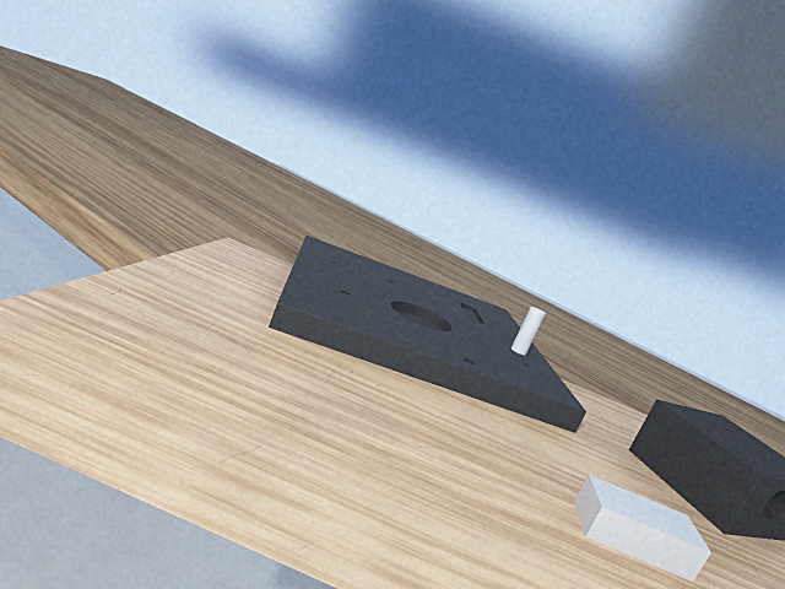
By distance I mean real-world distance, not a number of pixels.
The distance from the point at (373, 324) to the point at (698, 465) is 203 mm.
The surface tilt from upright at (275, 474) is 90°.
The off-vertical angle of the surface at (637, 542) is 0°.
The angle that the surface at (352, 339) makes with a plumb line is 0°.
